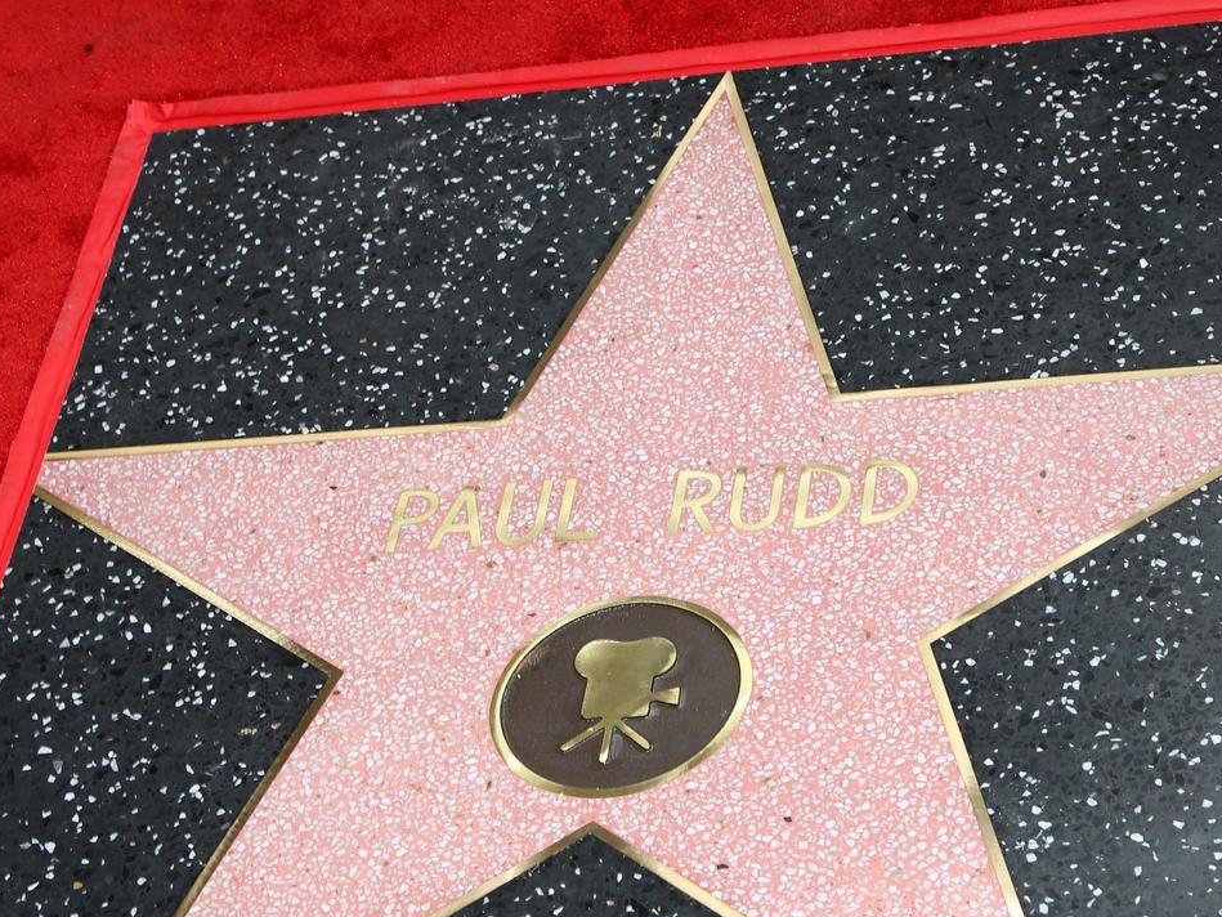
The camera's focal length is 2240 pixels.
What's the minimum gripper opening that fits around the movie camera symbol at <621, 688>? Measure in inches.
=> 2.3
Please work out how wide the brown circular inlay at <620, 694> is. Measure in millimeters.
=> 141
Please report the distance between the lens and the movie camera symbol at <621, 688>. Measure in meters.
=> 1.194
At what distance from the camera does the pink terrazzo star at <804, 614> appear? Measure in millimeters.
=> 1202
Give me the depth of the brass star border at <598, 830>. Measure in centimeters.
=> 115.9
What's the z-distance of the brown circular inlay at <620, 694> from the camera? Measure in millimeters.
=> 1192
